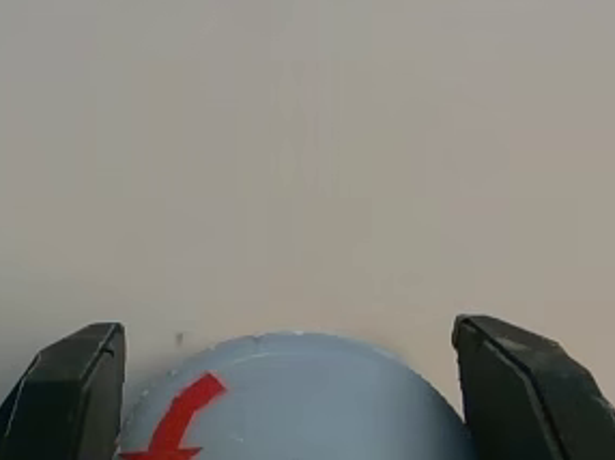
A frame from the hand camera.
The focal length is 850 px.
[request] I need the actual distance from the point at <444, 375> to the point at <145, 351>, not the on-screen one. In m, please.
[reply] 0.058 m
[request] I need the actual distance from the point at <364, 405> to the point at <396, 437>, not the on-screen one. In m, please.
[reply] 0.006 m
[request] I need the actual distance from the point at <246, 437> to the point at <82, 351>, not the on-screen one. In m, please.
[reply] 0.024 m
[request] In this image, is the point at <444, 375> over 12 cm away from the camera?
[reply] Yes
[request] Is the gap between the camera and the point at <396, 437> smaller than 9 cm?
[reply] No
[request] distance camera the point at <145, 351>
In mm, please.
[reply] 162 mm
